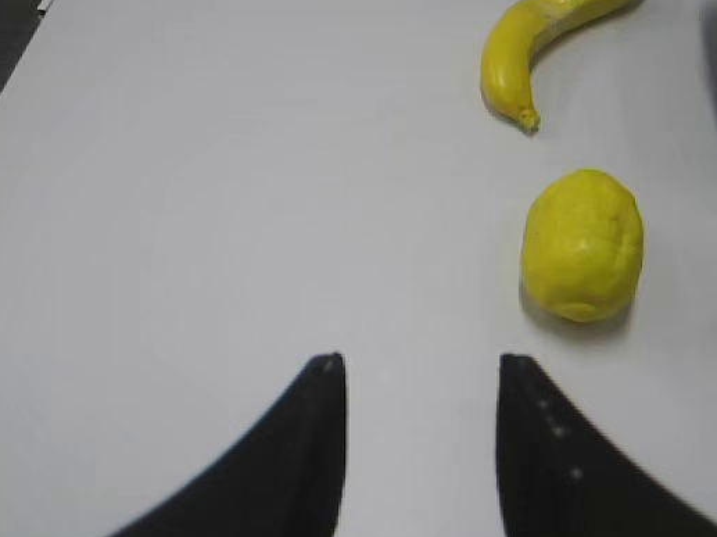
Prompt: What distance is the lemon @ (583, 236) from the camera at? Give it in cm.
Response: around 32.5cm

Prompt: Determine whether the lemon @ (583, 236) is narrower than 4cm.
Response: no

